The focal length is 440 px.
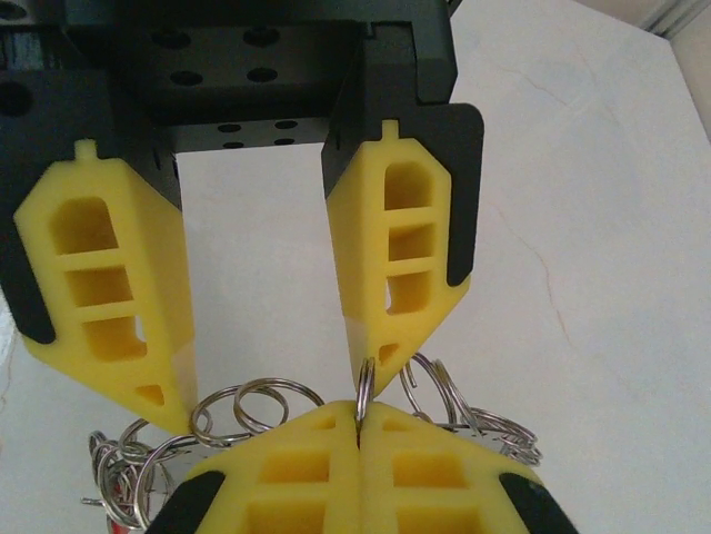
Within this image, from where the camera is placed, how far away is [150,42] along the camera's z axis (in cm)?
7.7

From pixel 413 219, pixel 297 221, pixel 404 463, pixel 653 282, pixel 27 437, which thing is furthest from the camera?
pixel 653 282

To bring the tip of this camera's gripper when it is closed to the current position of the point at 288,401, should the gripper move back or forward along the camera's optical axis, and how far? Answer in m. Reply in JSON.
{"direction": "forward", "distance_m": 0.154}

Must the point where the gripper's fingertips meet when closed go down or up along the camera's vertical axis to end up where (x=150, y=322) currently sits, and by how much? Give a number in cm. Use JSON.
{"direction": "up", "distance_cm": 2.3}

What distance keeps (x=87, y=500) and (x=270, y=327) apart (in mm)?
120

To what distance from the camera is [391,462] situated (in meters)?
0.069

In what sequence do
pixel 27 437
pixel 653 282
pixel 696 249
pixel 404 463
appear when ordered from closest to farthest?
pixel 404 463 < pixel 27 437 < pixel 653 282 < pixel 696 249

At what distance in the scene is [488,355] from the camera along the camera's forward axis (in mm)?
305

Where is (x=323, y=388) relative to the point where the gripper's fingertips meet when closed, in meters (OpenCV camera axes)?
(-0.019, 0.038, 0.164)

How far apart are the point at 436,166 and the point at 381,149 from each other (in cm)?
1.2

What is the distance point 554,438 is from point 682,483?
4.38 inches

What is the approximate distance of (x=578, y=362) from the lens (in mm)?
328

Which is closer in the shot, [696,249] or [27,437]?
[27,437]

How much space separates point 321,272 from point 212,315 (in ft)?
0.244

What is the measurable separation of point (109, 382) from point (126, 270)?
23 mm

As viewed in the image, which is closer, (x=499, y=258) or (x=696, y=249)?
(x=499, y=258)

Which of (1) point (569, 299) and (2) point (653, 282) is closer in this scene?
(1) point (569, 299)

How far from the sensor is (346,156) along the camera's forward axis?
100mm

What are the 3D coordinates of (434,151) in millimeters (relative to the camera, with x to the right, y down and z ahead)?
(17, -23, 89)

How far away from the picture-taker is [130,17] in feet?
0.237

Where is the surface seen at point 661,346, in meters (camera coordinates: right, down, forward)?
(0.260, 0.067, 0.364)

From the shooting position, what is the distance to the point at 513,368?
0.307 m

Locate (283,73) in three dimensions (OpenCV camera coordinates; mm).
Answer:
(-15, -42, 95)

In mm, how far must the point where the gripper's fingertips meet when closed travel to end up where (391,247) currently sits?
40

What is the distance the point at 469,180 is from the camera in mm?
92

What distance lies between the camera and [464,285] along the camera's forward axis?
0.100 meters

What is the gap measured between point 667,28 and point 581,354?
23.74 inches
